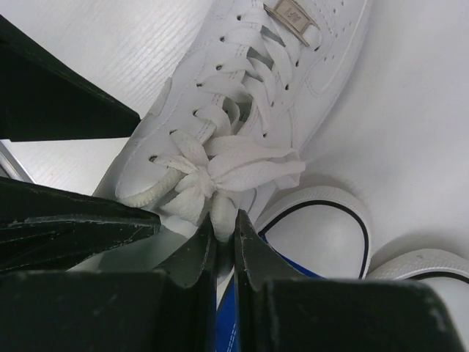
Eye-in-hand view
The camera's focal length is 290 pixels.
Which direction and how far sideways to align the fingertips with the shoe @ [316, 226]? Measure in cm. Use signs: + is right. 5.9
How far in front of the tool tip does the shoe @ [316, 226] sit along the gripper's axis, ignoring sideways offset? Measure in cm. 1.8
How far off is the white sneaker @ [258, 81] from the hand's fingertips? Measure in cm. 7.1
